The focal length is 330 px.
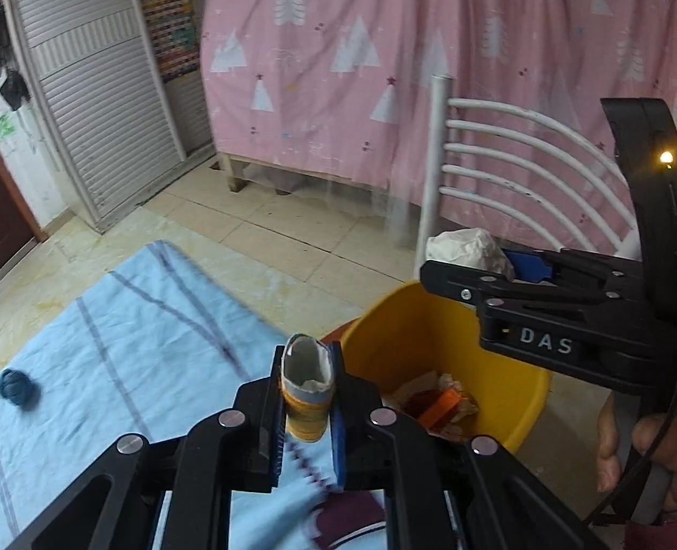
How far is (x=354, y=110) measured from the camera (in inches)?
43.85

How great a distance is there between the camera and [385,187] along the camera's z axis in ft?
3.988

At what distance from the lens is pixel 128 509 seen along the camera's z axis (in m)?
0.042

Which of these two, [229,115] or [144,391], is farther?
[229,115]

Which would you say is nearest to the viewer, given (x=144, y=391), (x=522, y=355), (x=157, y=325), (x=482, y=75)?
(x=522, y=355)

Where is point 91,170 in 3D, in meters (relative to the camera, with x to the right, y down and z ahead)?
(-1.359, -0.590, 1.387)

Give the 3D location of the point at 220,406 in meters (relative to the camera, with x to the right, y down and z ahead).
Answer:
(-0.074, 0.085, 0.191)

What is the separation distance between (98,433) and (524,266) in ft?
1.024

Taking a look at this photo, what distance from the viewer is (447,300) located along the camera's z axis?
409mm

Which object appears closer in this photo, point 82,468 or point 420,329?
point 82,468

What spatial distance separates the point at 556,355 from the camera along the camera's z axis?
0.101 meters

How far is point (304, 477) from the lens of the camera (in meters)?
0.158

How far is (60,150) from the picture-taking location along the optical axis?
1168 mm

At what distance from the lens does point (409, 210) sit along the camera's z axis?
1.231 m

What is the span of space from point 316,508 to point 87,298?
27.6 cm

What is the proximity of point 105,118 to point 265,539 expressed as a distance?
200.0cm

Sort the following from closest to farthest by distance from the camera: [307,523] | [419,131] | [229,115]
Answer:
1. [307,523]
2. [419,131]
3. [229,115]

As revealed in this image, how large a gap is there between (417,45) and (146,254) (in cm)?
105.6

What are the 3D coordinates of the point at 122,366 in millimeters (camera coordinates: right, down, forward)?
(-164, 71, 207)

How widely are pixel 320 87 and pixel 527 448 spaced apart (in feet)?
4.733

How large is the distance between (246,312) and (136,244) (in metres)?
1.609

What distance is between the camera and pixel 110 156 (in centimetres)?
146.2

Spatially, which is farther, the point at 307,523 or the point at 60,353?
the point at 60,353
